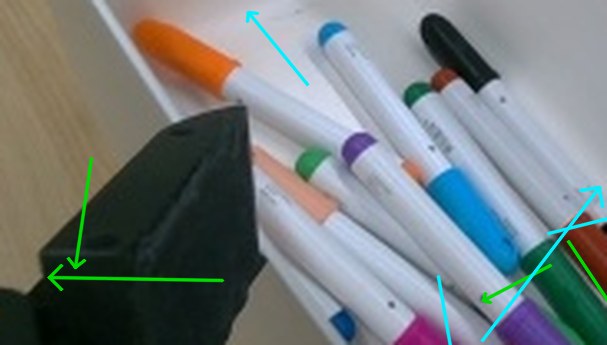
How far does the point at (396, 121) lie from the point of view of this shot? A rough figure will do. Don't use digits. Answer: Twelve inches.
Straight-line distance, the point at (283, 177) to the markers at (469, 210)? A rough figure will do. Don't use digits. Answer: Three inches.
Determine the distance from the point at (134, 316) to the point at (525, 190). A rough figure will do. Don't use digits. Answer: Ten inches.
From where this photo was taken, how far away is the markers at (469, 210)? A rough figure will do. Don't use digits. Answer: Eleven inches.
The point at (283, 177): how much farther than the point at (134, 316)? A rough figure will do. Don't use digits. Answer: Nine inches.
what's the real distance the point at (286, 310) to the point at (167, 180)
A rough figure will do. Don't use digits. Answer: Three inches.
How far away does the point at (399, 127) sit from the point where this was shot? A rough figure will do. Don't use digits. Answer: Twelve inches.
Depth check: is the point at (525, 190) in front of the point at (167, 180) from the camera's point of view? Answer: No.
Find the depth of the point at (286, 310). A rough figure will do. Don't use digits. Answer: Six inches.
